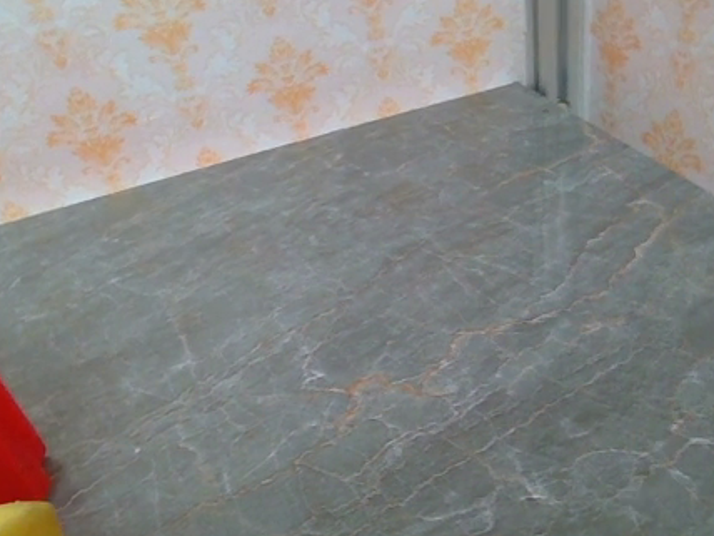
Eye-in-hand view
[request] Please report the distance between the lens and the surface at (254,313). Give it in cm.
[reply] It's 31.2cm away.
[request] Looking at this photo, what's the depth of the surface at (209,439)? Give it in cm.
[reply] I'd estimate 24.8cm.
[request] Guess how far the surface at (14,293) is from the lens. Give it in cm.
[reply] It's 36.7cm away.
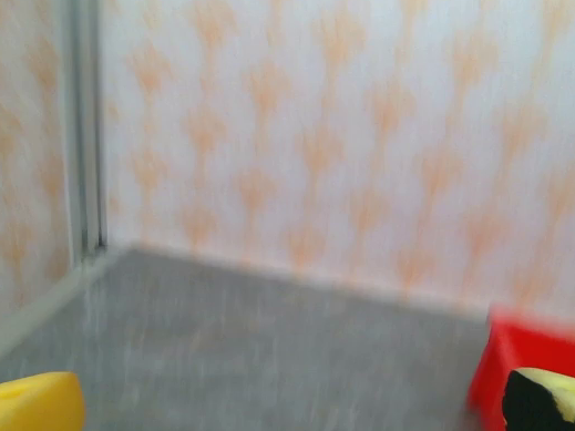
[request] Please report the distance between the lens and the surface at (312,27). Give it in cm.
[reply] It's 48.2cm away.
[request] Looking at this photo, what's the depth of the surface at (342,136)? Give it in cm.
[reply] I'd estimate 51.6cm.
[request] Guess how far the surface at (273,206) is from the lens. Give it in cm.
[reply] It's 55.5cm away.
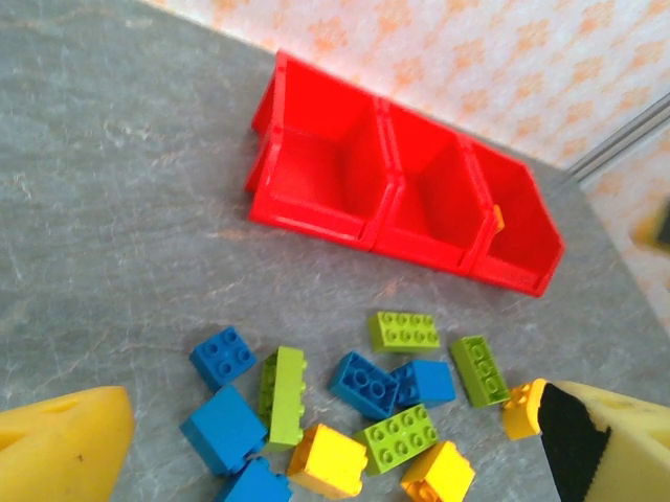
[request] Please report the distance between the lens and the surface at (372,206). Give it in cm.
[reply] It's 39.0cm away.
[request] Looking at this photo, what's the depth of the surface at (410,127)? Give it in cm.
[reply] I'd estimate 48.0cm.
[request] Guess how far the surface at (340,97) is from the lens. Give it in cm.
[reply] It's 44.5cm away.
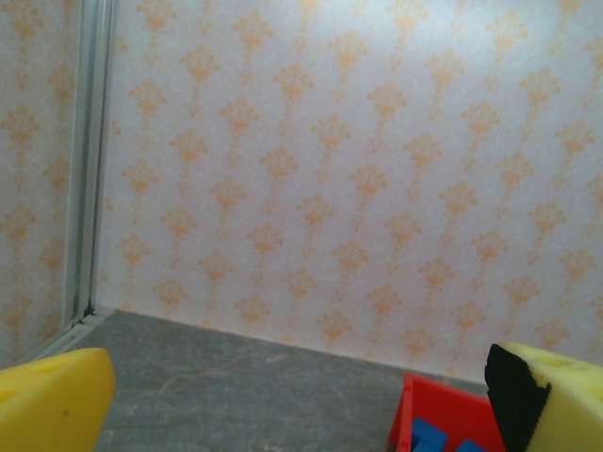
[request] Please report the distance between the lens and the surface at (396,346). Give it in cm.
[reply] It's 62.7cm away.
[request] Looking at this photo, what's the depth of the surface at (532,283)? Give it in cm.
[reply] I'd estimate 59.8cm.
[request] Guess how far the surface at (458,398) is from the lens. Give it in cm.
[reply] It's 42.2cm away.
